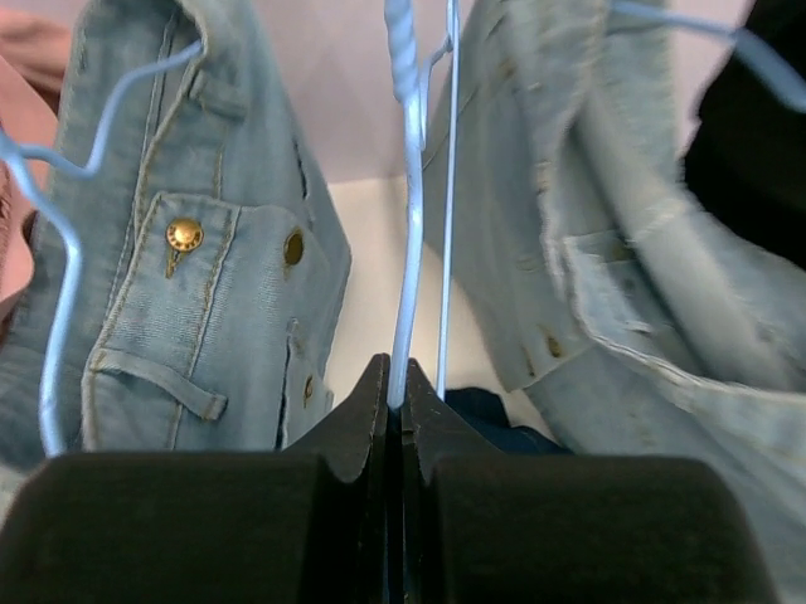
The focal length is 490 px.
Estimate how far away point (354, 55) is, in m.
0.467
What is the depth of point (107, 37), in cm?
23.6
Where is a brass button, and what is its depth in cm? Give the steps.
Pixel: (295, 246)
Edge pixels: (294, 230), (294, 264)
Apparent span = 264 - 230 = 34 px
Actual span: about 1.8 cm
Distance from the camera = focal length * actual span / apparent span = 490 * 1.8 / 34 = 25.9 cm
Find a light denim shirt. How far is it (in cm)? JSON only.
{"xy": [650, 330], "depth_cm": 24.7}
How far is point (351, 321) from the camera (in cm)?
56.5
